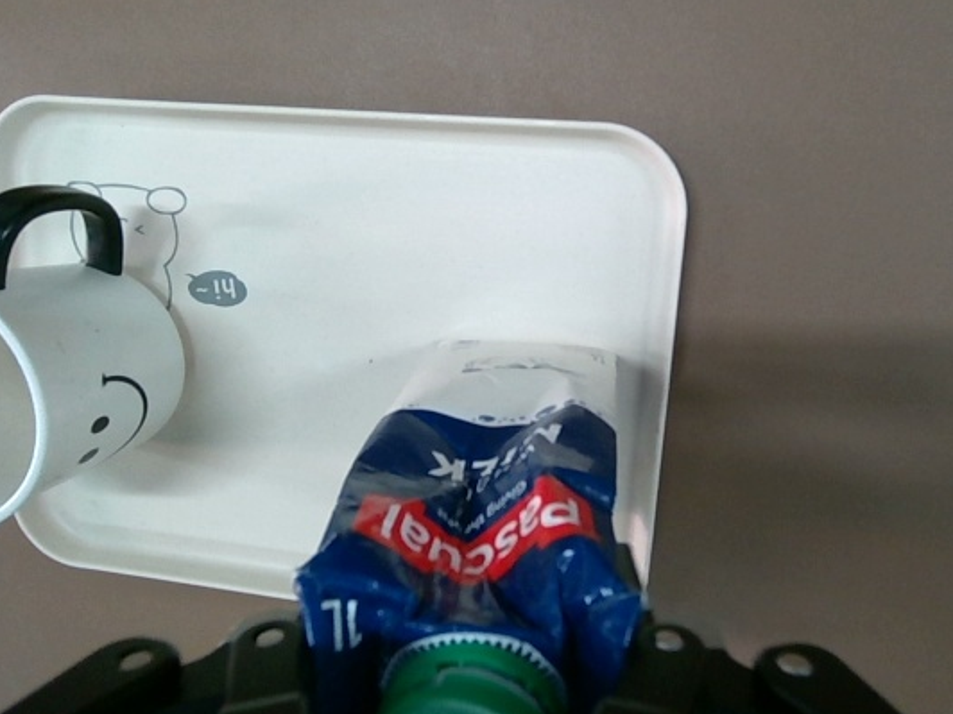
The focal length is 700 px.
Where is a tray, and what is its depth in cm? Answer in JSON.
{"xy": [312, 246], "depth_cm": 29.9}
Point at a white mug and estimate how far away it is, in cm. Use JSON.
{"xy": [70, 348], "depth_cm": 25.0}
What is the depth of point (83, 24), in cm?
29.8
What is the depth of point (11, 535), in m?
0.349
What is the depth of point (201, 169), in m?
0.300
